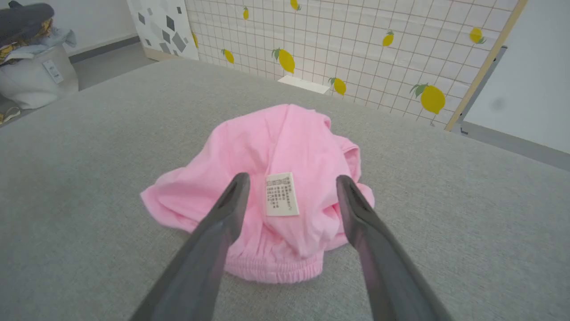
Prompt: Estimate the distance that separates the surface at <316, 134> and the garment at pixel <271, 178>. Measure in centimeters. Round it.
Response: 5

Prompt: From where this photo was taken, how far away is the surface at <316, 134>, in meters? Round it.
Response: 0.17

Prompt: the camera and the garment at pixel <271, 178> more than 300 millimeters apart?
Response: No.

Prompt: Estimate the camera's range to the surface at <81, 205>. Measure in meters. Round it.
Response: 0.22

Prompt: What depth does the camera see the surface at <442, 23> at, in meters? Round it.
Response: 0.62

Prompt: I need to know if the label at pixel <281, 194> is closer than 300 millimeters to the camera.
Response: Yes.

